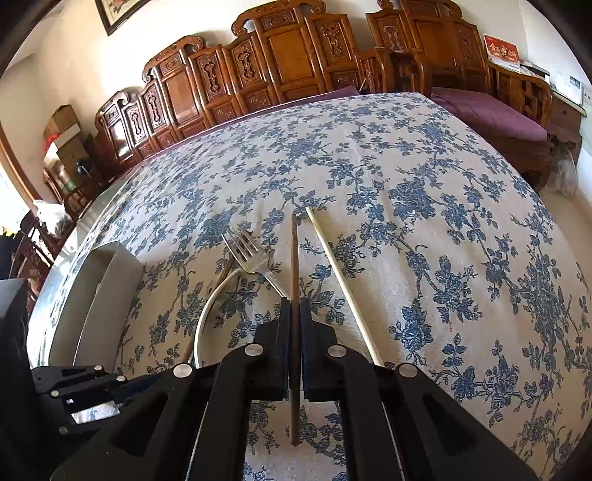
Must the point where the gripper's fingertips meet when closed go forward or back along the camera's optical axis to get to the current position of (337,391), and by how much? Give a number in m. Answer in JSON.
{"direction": "back", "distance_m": 0.064}

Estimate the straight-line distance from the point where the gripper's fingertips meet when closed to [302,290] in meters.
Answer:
0.053

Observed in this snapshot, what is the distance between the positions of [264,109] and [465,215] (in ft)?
3.816

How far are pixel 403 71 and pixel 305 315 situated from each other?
2.956 ft

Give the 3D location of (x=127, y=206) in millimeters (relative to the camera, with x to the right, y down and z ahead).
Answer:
(-428, -112, 463)

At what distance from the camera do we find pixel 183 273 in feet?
0.774

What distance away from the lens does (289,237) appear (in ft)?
0.736

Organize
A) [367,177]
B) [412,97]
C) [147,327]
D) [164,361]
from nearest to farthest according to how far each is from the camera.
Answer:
1. [164,361]
2. [147,327]
3. [367,177]
4. [412,97]

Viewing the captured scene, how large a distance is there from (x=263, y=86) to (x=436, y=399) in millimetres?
1346

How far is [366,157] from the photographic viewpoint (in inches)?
11.14

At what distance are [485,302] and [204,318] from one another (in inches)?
9.25

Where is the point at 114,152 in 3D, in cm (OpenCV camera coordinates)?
(-150.2, -80.5, 132.2)

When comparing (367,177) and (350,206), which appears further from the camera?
(367,177)

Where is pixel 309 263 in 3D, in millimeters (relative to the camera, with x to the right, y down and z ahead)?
(13, 12, 198)

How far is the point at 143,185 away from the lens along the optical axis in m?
0.509

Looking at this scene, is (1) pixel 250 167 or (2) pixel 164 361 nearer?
(2) pixel 164 361

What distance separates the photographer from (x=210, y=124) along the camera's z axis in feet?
3.822

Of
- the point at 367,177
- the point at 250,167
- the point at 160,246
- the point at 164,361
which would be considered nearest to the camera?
the point at 164,361

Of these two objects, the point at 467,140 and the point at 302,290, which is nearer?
the point at 302,290

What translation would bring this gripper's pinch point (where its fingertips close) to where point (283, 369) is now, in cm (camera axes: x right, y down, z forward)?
(-0.5, 0.6, -5.6)

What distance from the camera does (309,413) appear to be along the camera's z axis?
0.120 m

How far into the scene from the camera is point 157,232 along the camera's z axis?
31.4 cm

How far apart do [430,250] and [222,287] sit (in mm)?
189

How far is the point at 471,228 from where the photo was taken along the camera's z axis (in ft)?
0.551

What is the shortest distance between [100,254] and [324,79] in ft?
3.944

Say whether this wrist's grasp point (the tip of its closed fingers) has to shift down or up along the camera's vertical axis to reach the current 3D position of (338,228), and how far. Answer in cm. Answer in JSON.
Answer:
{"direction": "up", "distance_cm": 5.7}

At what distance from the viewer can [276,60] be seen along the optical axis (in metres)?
0.895
